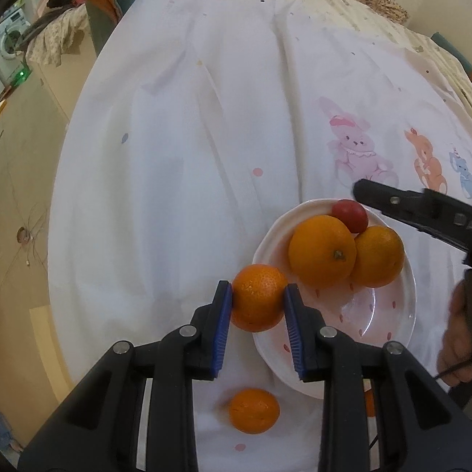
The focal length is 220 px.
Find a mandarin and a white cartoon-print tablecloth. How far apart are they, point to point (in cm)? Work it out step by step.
Mandarin: pixel (258, 303), depth: about 11.8 cm
White cartoon-print tablecloth: pixel (201, 163), depth: about 20.4 cm
Difference across the image: about 11.8 cm
Depth difference = 20.4 - 11.8 = 8.6 cm
Straight-line distance = sqrt(difference across the image^2 + depth difference^2) = sqrt(11.8^2 + 8.6^2) = 14.6 cm
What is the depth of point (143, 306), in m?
0.14
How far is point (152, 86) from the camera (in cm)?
18.8
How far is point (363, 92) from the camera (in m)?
0.31
